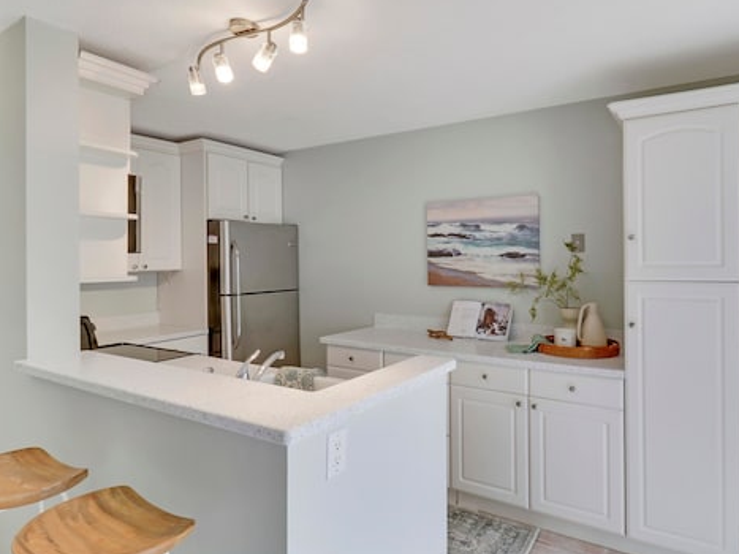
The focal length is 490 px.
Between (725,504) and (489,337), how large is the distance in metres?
1.42

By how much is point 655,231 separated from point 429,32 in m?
1.32

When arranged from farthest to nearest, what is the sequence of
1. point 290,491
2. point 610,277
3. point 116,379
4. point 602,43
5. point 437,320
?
1. point 437,320
2. point 610,277
3. point 602,43
4. point 116,379
5. point 290,491

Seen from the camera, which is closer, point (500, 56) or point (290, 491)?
point (290, 491)

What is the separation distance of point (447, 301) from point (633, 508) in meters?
1.62

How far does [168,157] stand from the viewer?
3.65 m

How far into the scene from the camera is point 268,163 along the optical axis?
4096mm

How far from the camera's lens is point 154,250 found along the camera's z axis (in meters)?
3.55

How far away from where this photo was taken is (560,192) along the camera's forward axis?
289cm

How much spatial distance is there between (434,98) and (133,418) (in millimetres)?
2170

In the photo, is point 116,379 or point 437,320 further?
point 437,320

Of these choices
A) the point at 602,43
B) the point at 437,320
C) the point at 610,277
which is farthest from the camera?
the point at 437,320

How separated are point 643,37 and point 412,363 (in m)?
1.65

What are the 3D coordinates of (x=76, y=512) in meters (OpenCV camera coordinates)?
(-0.77, 0.62, 1.37)

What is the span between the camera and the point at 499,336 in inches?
119

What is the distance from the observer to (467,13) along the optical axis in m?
1.78

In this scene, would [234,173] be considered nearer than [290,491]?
No

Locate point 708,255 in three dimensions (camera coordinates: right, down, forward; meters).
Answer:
(1.46, -0.09, 2.02)

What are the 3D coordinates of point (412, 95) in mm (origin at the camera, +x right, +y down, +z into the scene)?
(244, -1014, 2720)

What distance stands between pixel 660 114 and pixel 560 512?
1946 millimetres

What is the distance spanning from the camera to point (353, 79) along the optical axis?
97.8 inches

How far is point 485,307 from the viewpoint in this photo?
3.14 metres

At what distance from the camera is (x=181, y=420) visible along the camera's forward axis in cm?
150
